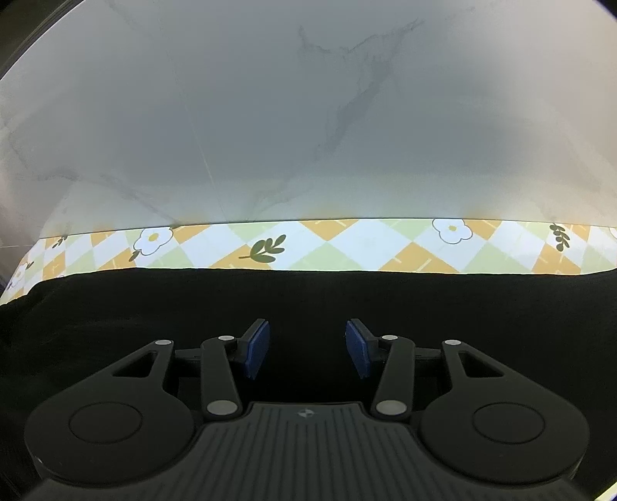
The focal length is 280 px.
Q1. From this vantage point, how far off is pixel (125, 262), in centimeters? A rough figure will do.
A1. 26

Q2. Give me the depth of pixel (164, 350). I need it in centimeters. A rough figure will do.
A2. 8

Q3. distance from camera to pixel (348, 102), in centimeters? A rough figure will do.
A3. 17

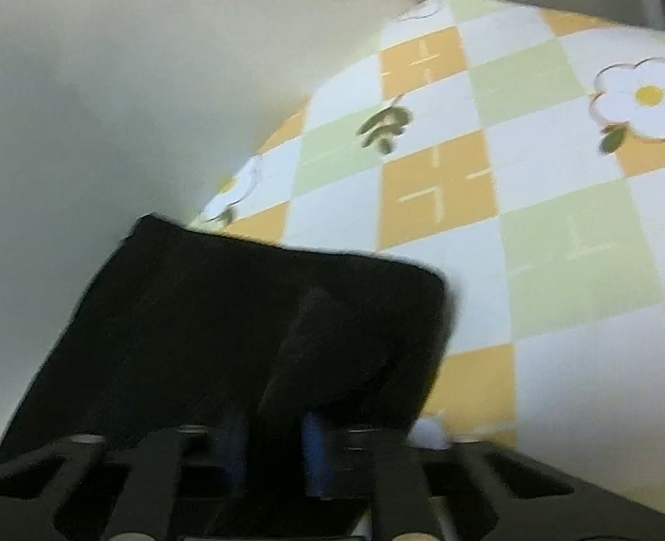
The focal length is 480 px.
Q4. From this vantage point, how far off is pixel (130, 189), in centimeters? A rough figure will do.
A4. 26

Q5. Give me the depth of pixel (664, 115). I need it in centimeters. A rough figure will do.
A5. 15

Q6. distance from camera to pixel (56, 80), in centimeters? A rough figure will do.
A6. 20

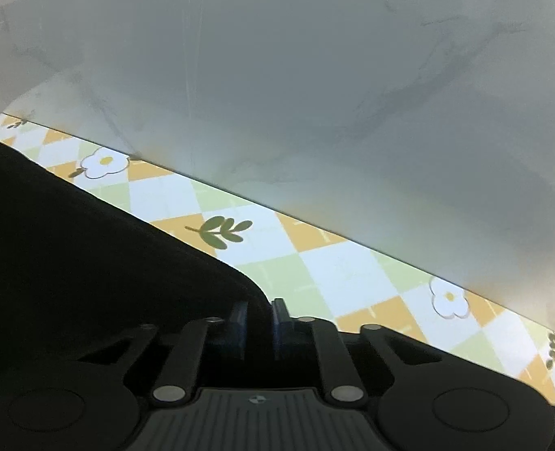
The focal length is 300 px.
Q7. From this vantage point, how far off is pixel (249, 393), in centimeters? A rough figure will do.
A7. 5

Q8. Give me the depth of pixel (317, 330). I need it in centimeters. A rough figure will do.
A8. 9

Q9. distance from camera to pixel (194, 348), in centimeters? A rough figure will do.
A9. 7

